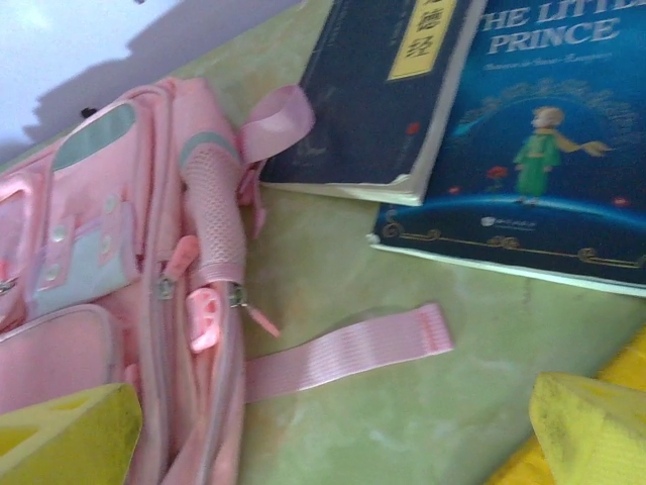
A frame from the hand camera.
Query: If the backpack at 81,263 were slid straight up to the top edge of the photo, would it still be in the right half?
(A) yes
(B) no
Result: B
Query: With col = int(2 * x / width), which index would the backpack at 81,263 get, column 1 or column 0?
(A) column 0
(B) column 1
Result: A
